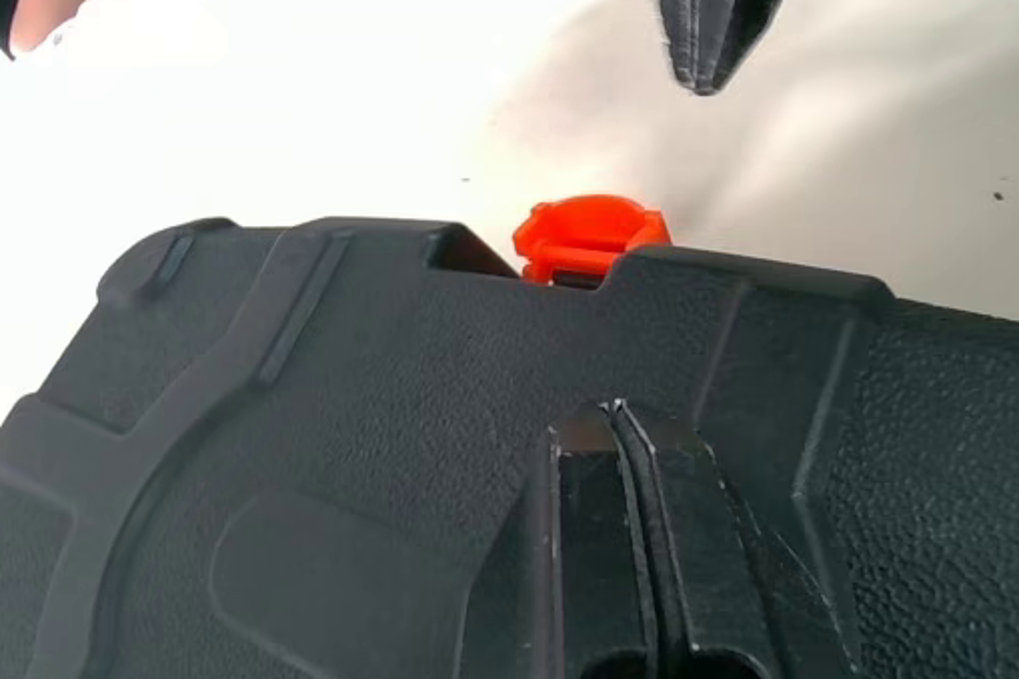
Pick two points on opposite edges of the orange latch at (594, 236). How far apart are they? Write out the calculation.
True span: about 2.9 cm
Opposite edges: (515, 246), (666, 227)
Span in pixels = sqrt((666 - 515)^2 + (246 - 227)^2) = 152 px
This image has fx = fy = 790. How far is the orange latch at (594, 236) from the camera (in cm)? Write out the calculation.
Distance from the camera = focal length * true span / span in pixels = 790 * 2.9 / 152 = 15.1 cm
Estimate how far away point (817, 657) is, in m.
0.061
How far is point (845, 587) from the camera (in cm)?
9.4
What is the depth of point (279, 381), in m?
0.146
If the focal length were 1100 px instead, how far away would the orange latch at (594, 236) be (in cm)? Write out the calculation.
Distance from the camera = focal length * true span / span in pixels = 1100 * 2.9 / 152 = 21.0 cm
